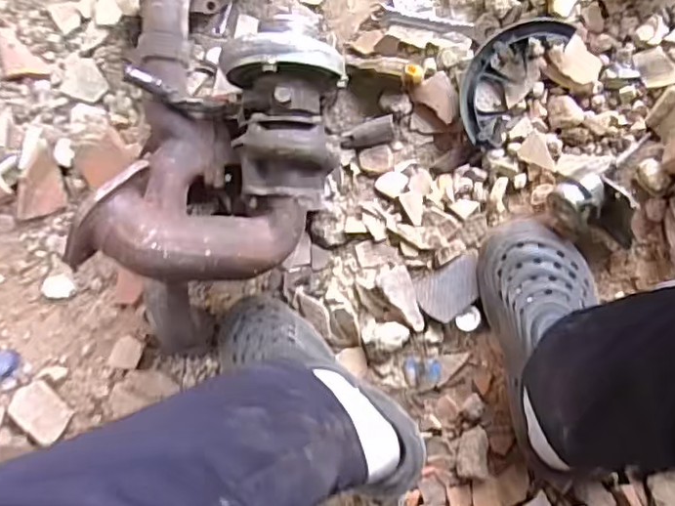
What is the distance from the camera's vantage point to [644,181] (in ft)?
2.109

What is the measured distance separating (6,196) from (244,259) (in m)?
0.384

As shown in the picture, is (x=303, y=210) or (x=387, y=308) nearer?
(x=303, y=210)

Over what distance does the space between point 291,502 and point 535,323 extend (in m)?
0.282

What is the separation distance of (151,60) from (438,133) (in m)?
0.312

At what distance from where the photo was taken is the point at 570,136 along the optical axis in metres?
0.669

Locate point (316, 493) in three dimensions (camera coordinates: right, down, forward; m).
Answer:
(-0.017, 0.192, 0.497)

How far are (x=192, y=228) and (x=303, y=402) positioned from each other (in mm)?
183

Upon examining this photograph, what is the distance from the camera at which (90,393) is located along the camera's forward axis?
77.0cm

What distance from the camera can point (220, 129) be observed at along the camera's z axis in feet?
2.102

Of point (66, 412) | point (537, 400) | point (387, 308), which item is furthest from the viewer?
point (66, 412)

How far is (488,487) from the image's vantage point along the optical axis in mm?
660

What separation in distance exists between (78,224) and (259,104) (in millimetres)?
199

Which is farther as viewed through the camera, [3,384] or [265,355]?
[3,384]

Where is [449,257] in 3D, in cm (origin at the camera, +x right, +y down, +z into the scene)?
(12.5, 0.5, 68.3)

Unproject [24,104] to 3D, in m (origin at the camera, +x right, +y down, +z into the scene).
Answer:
(-0.385, -0.184, 0.793)

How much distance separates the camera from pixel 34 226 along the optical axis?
79.6cm

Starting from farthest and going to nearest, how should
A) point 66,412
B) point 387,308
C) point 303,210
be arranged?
point 66,412 > point 387,308 > point 303,210

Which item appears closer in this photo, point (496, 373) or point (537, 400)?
point (537, 400)

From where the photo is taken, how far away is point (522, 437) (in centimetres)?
62.0

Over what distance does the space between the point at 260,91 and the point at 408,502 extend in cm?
45.9

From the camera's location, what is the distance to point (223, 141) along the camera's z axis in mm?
645

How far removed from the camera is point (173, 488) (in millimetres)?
384
